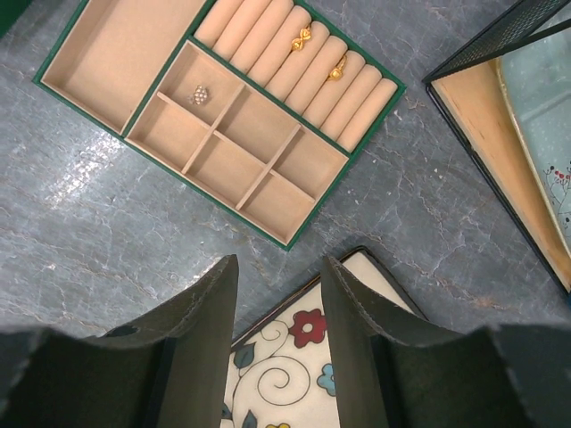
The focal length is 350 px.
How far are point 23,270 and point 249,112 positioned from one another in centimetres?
22.0

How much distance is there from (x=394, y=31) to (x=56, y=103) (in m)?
0.266

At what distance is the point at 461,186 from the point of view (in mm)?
302

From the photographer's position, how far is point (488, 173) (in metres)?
0.295

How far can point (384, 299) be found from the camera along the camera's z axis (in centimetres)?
9.6

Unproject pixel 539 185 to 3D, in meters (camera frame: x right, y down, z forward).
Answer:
(0.194, -0.022, 0.263)

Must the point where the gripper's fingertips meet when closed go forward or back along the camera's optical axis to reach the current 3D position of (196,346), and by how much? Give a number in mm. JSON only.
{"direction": "back", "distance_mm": 72}

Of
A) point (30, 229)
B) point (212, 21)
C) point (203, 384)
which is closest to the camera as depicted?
point (203, 384)

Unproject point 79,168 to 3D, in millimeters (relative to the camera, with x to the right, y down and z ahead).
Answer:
(-158, -36, 268)

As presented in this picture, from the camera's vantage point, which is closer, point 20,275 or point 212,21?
point 212,21

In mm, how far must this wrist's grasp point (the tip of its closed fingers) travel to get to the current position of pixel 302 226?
125

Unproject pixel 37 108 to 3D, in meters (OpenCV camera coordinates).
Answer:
(-0.184, -0.080, 0.258)

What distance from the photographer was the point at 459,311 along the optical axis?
12.71 inches

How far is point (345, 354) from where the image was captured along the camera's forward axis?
9.4cm

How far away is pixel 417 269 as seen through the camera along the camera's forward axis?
31.1cm

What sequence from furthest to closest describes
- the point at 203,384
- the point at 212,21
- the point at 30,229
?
the point at 30,229 → the point at 212,21 → the point at 203,384

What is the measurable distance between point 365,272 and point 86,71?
0.860ft

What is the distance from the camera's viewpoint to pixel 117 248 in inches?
11.08

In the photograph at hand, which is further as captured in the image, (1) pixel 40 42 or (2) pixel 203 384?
(1) pixel 40 42

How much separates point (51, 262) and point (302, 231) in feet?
0.668

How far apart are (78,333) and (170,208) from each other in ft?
0.438

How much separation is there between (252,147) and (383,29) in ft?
0.456

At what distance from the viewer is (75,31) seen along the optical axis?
9.22 inches

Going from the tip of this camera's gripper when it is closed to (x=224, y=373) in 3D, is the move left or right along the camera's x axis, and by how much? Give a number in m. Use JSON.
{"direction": "left", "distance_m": 0.017}

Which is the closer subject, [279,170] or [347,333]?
[347,333]

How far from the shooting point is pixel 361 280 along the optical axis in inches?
11.34

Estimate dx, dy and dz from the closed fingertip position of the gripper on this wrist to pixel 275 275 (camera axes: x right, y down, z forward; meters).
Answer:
(-0.005, 0.031, 0.150)
